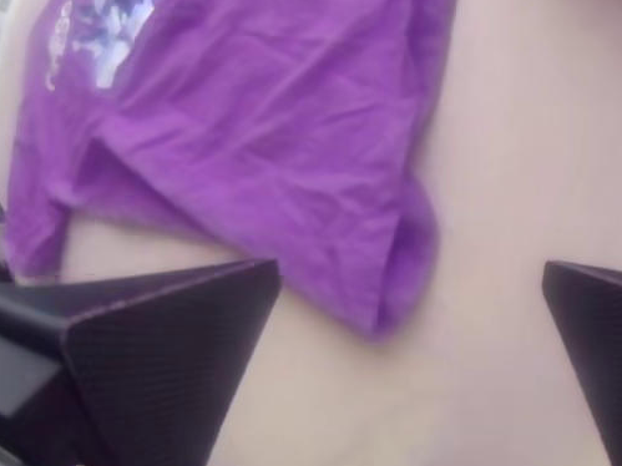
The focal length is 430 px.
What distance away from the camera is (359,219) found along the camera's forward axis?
0.226 m

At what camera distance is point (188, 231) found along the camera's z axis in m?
0.321

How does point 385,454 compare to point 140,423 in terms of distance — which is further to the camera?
point 385,454

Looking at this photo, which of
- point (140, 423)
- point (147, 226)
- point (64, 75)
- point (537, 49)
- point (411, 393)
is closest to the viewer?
point (140, 423)

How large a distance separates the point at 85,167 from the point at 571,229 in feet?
1.364

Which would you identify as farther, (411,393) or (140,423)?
(411,393)

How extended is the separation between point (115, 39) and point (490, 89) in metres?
0.372

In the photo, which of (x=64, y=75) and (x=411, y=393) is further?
(x=64, y=75)

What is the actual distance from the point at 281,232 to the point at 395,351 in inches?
3.84

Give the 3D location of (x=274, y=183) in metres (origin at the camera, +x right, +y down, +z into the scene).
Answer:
(-0.023, -0.030, 0.270)

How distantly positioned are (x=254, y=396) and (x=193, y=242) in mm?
123

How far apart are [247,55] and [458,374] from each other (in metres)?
0.249

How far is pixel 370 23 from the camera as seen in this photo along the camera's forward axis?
0.233 meters

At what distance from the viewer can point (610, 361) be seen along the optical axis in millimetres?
68

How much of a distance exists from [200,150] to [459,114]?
19.0 cm

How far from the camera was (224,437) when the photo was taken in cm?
33.2

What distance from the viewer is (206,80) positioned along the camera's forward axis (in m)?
0.306

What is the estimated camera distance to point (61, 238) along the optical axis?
1.495ft

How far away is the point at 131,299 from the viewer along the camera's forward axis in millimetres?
63

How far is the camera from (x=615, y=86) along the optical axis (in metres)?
0.165

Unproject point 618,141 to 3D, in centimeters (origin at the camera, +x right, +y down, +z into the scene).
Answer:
(15.0, -4.2, 16.8)

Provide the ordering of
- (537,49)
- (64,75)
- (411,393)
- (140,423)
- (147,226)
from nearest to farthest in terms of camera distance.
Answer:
(140,423) < (537,49) < (411,393) < (147,226) < (64,75)

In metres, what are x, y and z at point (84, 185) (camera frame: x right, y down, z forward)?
(-0.239, -0.038, 0.399)
